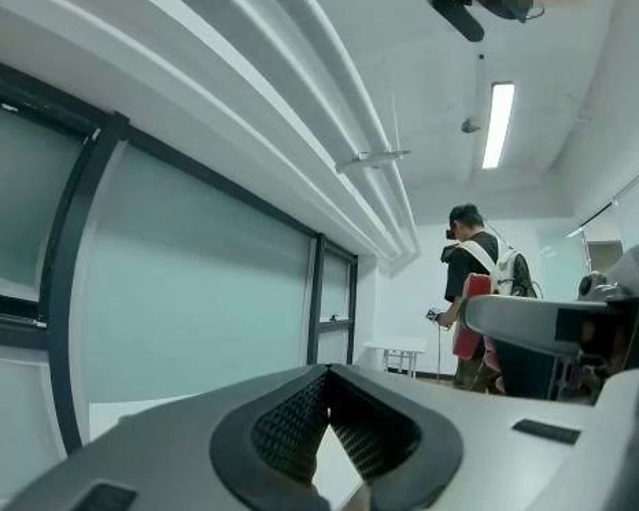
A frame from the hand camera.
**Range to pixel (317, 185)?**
147.6 centimeters

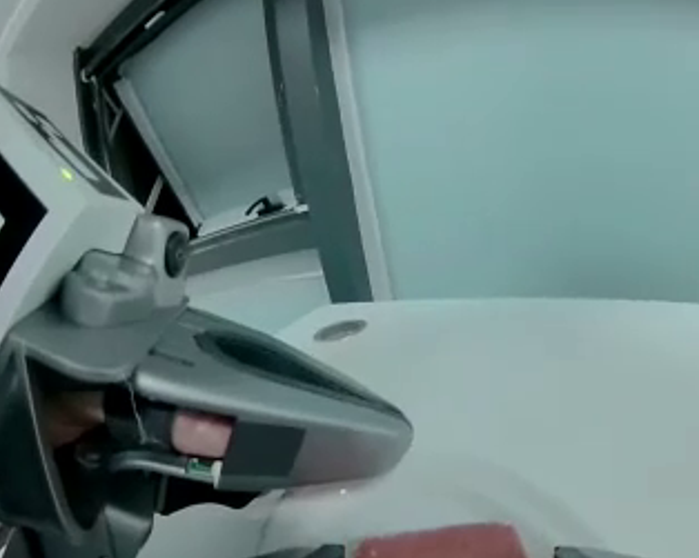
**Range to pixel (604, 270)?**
62.6 centimeters

